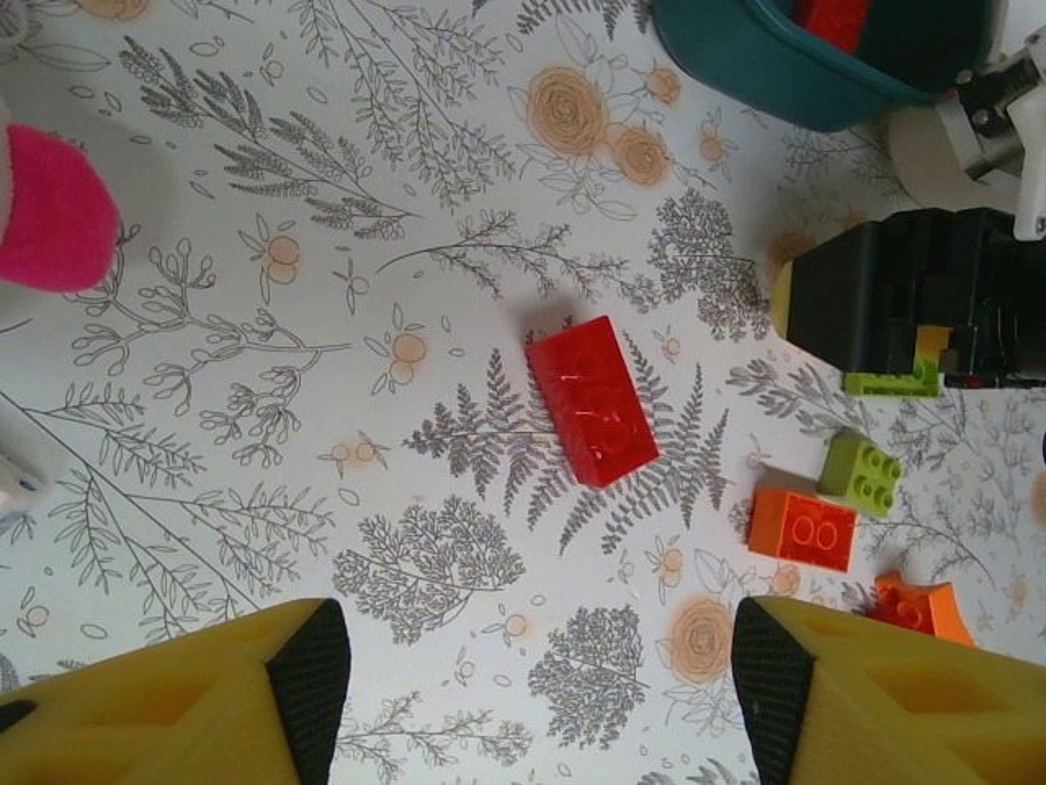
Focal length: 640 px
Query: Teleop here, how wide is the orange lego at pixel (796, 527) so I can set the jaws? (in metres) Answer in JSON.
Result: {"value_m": 0.030}
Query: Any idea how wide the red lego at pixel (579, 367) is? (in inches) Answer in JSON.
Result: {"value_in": 1.4}
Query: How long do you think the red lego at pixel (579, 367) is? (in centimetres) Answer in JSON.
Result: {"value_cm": 6.4}
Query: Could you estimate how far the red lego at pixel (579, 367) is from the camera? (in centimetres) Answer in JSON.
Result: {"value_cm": 25.4}
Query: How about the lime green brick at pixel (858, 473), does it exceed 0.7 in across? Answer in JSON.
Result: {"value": true}
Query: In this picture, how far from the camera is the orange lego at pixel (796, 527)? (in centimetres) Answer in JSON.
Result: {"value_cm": 30.4}
